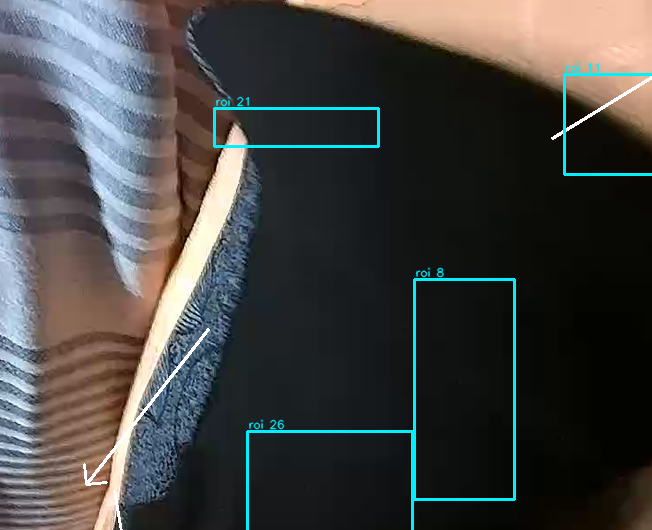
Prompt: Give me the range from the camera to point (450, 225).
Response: About 3.9 inches.

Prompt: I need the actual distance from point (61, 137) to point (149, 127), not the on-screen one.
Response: About 1.4 inches.

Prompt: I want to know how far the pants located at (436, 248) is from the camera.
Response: About 3.9 inches.

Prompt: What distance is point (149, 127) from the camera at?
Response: About 7.2 inches.

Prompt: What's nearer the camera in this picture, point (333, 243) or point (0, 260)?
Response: Point (333, 243).

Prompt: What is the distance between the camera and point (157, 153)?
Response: About 7.6 inches.

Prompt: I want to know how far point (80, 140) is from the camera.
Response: About 7.3 inches.

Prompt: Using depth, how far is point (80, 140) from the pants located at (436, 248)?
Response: About 5.8 inches.

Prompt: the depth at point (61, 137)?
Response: About 7.2 inches.

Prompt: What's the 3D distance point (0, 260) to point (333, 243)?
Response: About 6.1 inches.

